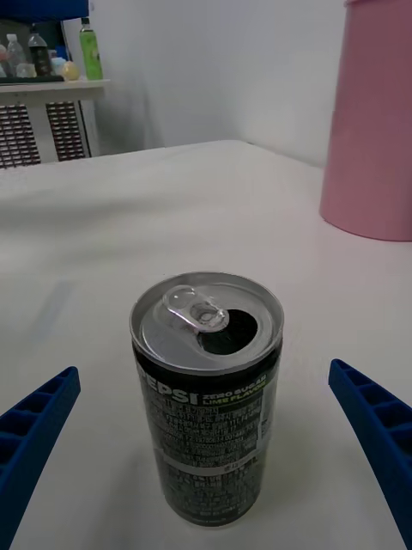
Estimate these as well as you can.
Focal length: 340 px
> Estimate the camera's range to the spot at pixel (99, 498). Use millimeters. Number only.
160
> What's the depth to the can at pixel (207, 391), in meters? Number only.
0.097
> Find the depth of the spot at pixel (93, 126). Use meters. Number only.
2.176
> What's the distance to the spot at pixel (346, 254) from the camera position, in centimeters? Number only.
35.1
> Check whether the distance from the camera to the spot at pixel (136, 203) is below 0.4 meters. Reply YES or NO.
NO
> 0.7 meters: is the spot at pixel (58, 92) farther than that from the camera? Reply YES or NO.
YES
